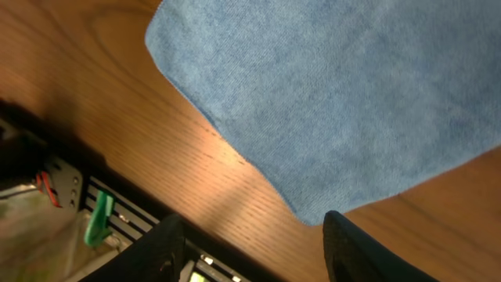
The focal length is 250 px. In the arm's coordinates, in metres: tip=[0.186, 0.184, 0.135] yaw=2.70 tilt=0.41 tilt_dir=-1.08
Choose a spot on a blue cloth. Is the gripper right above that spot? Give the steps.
Blue cloth: at (345, 87)
Spot straight below the gripper: (303, 149)
Gap right in the image: about 0.032 m
Gap up in the image: about 0.056 m
Image right, in the arm's axes = (cos(yaw), sin(yaw)) = (cos(2.70), sin(2.70)) = (-0.904, 0.427)
Image up, in the arm's axes = (-sin(yaw), cos(yaw)) = (-0.427, -0.904)
Move = gap right * image right + gap up * image up = 0.032 * (-0.904, 0.427) + 0.056 * (-0.427, -0.904) = (-0.053, -0.037) m
Target = tip + move = (0.186, 0.184) + (-0.053, -0.037) = (0.133, 0.147) m
Distance to move = sqrt((-0.053)^2 + (-0.037)^2) = 0.065 m
Lined up (within 0.02 m)? 0.065 >= 0.02, so no
